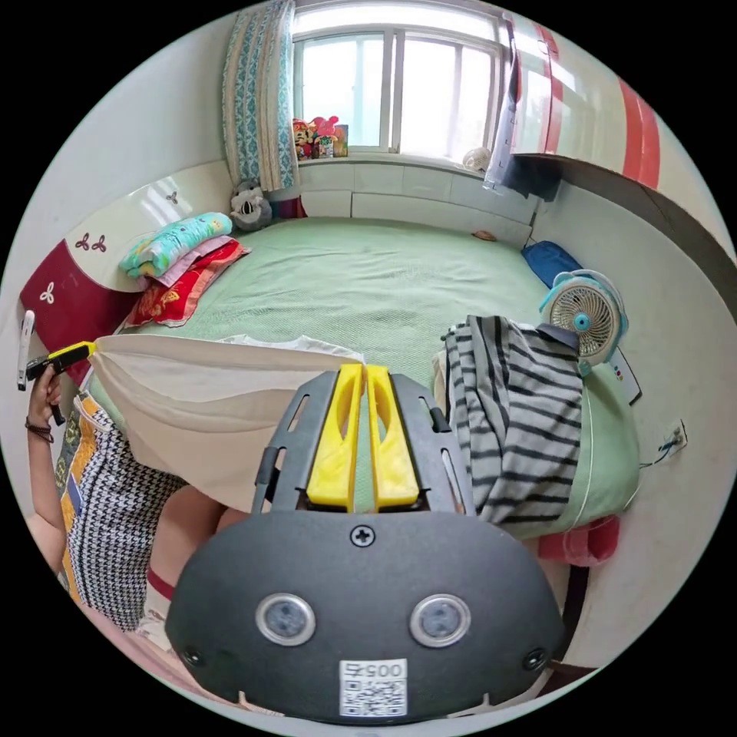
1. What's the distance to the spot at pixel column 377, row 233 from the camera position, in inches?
44.7 in, roughly.
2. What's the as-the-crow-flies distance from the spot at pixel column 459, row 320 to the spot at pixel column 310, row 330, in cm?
45.8 cm
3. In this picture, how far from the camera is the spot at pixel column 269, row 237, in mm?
Looks like 1118 mm.
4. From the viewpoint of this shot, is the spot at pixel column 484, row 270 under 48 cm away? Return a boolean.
false
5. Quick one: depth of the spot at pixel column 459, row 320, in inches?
The camera is 25.0 in from the spot at pixel column 459, row 320.
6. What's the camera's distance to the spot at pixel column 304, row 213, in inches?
52.0 in, roughly.
